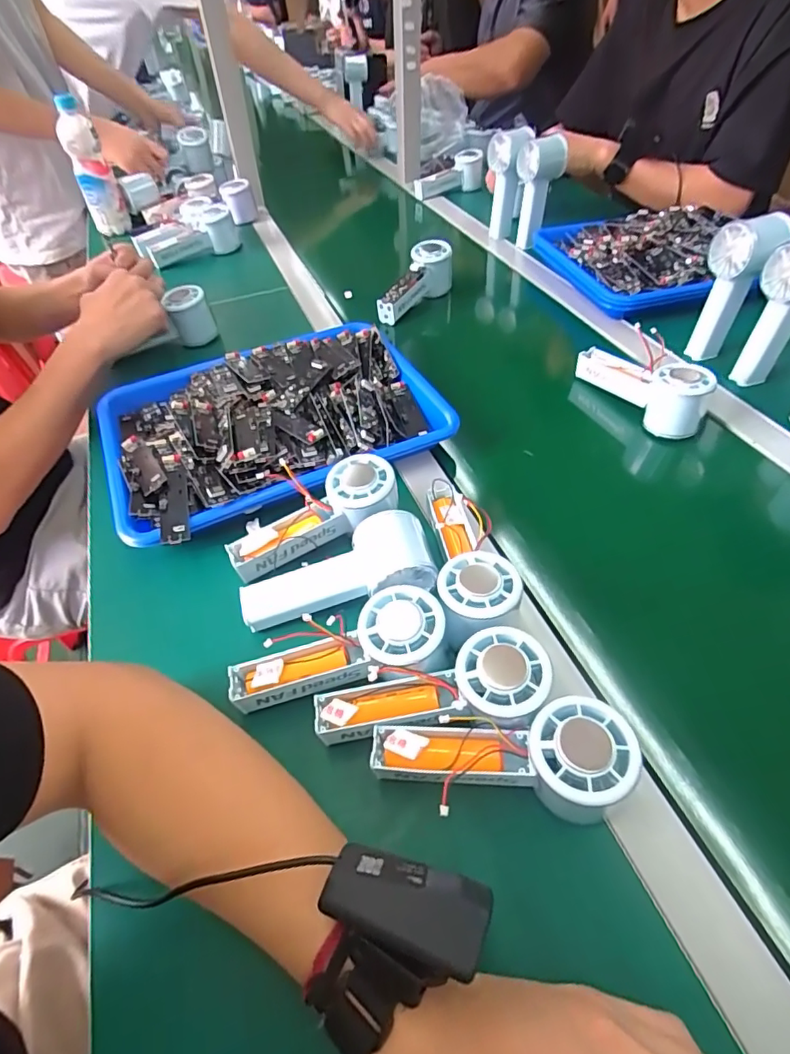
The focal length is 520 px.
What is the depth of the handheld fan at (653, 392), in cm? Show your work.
Endpoints: (574, 372), (711, 396)
True size ≈ 14.9 cm
Apparent size = √((711 - 574)² + (396 - 372)²) = 139 px
Distance = focal length · true size / apparent size = 520 · 14.9 / 139 = 55.7 cm
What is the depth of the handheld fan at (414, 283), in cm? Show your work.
Endpoints: (446, 241), (389, 326)
True size ≈ 14.5 cm
Apparent size = √((446 - 389)² + (326 - 241)²) = 102 px
Distance = focal length · true size / apparent size = 520 · 14.5 / 102 = 73.9 cm
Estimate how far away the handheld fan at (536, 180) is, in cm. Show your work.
Endpoints: (537, 137), (527, 250)
True size ≈ 18.0 cm
Apparent size = √((537 - 527)² + (250 - 137)²) = 113 px
Distance = focal length · true size / apparent size = 520 · 18.0 / 113 = 82.8 cm
